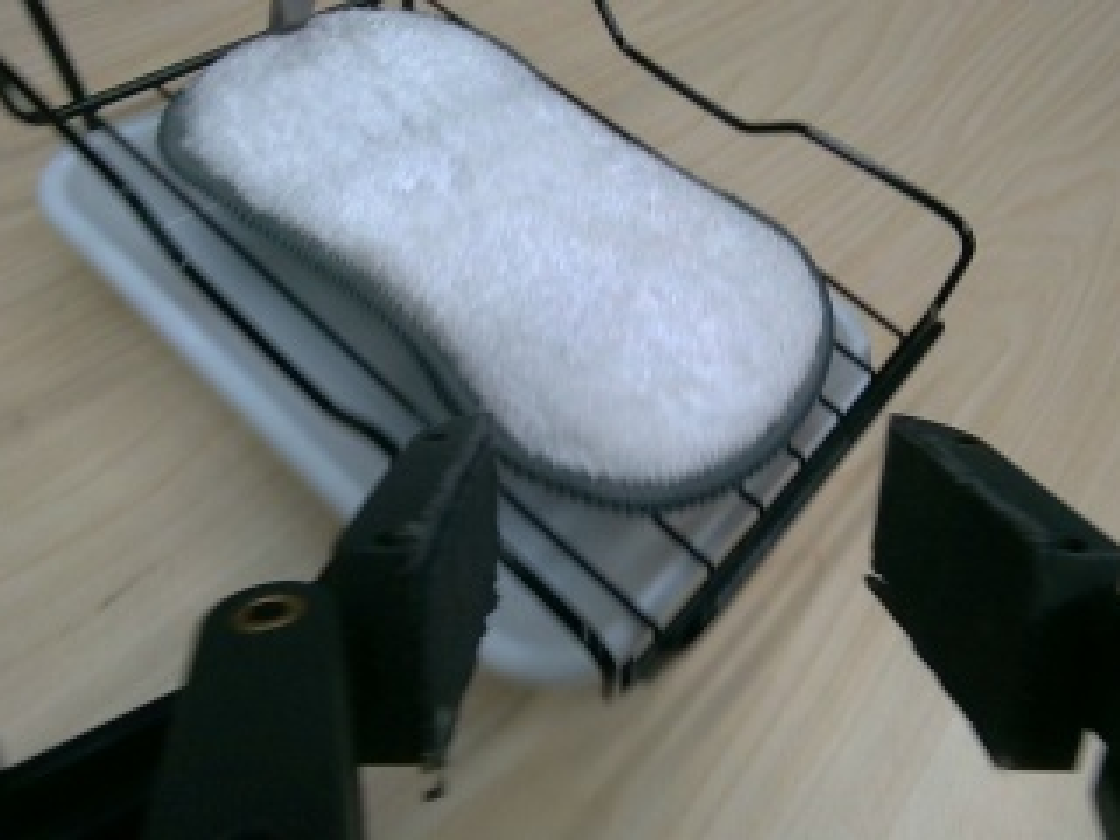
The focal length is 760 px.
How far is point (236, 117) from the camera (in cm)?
17.0
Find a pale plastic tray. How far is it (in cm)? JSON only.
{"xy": [533, 652], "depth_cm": 14.0}
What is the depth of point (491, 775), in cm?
15.6
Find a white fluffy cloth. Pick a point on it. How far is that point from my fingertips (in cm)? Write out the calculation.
Where the fingertips would meet: at (692, 463), depth: about 11.2 cm
White fluffy cloth: at (610, 299), depth: about 15.8 cm
Forward = object depth - fingertip depth = 15.8 - 11.2 = 4.6 cm
Right of the fingertips: about -1.3 cm
Down from the fingertips: about -3.2 cm
Straight-line distance = sqrt(forward^2 + right^2 + down^2) = sqrt(4.6^2 + (-1.3)^2 + (-3.2)^2) = 5.8 cm
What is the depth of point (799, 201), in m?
0.272
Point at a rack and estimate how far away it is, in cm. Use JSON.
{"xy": [621, 582], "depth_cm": 17.1}
